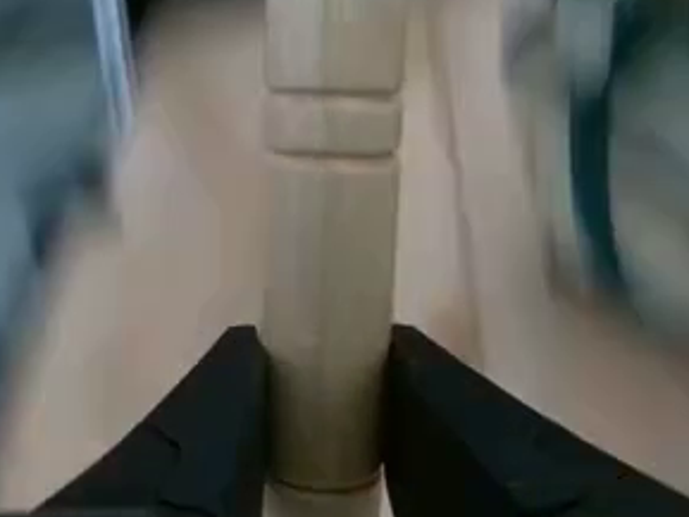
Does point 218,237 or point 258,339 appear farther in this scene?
point 218,237

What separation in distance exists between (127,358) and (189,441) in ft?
1.033

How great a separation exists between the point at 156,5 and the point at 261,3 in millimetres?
95

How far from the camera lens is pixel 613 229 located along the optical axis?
0.886 ft

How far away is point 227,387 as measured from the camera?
0.268 feet

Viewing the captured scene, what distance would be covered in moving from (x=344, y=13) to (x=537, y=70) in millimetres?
211

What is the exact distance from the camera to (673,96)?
23.8 centimetres

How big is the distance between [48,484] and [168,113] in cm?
27.9

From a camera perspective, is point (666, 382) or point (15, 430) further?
point (15, 430)

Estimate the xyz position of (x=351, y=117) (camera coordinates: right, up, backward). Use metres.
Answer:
(0.001, 0.016, -0.087)

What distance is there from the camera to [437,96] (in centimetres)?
46.3

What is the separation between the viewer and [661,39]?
24.0 centimetres

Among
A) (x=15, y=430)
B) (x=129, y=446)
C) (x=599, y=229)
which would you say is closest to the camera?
(x=129, y=446)

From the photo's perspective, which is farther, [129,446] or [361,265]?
[361,265]

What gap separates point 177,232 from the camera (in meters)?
0.428

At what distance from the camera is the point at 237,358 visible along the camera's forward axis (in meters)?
0.090

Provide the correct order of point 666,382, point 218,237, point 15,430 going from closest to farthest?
point 666,382 → point 15,430 → point 218,237

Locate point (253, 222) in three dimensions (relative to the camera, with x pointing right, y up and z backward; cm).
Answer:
(-5.1, 2.0, -41.8)

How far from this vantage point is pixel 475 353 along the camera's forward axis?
1.078 feet

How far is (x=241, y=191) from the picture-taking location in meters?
0.441

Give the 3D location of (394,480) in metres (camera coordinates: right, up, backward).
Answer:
(0.006, -0.026, -0.093)

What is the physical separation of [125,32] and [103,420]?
33.7cm

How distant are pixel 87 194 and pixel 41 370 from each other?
13.7 cm
